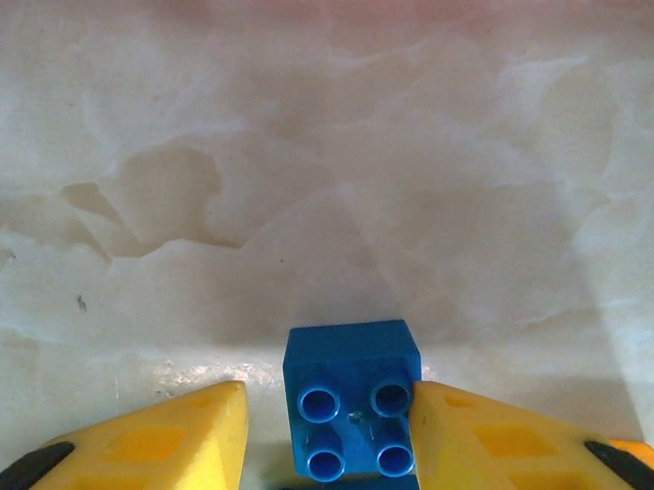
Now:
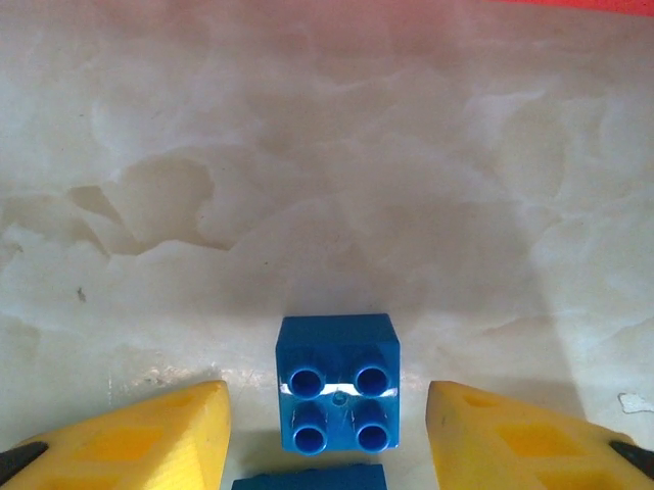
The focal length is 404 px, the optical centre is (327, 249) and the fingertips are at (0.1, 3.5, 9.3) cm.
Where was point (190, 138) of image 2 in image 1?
[192, 125]
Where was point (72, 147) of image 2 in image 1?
[63, 140]
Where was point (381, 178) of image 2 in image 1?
[406, 161]
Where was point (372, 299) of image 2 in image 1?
[399, 297]
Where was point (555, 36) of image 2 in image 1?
out of view
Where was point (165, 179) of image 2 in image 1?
[166, 172]
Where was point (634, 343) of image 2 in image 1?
out of view
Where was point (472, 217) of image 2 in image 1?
[508, 202]
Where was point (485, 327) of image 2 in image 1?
[525, 322]
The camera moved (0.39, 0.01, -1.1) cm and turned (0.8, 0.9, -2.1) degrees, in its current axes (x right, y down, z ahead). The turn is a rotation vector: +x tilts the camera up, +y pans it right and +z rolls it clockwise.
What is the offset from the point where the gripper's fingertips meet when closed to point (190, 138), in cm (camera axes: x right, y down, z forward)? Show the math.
Same point in image 1: (192, 125)
Lens distortion: small
Without the rotation = (192, 125) rotated by (-0.8, -0.9, 2.1) degrees = (190, 126)
Disparity in y = 126 - 138 = -12 px
Pixels from centre = 126 - 249 = -123 px
Depth = (focal length × move down - pixels from centre × move ahead) / disparity = (404 × 0.01 - (-123) × (-1.1)) / (-12) = (4.04 - 135.3) / (-12) = -131.26 / (-12) = 10.9 cm
Right of the camera = (x - centre x) × depth / focal length = (190 - 327) × 10.9 / 404 = -3.7 cm
Down from the camera = (y - centre y) × depth / focal length = (138 - 249) × 10.9 / 404 = -3.0 cm
From the fingertips = (right, down, depth) - fingertips = (-3.7, -3.0, 10.9) - (0.1, 3.5, 9.3) = (-3.8, -6.5, 1.6) cm
Would the fingertips close on that exact spot? no
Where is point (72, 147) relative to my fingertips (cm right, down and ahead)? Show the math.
Same point in image 1: (63, 140)
Lens distortion: small, but there's too little parallax to triangulate reliably
Depth ≈ 10.8 cm
Right of the camera = (x - centre x) × depth / focal length = (72 - 327) × 10.8 / 404 = -6.8 cm
Down from the camera = (y - centre y) × depth / focal length = (147 - 249) × 10.8 / 404 = -2.7 cm
From the fingertips = (right, down, depth) - fingertips = (-6.8, -2.7, 10.8) - (0.1, 3.5, 9.3) = (-6.9, -6.2, 1.5) cm
Would the fingertips close on that exact spot? no
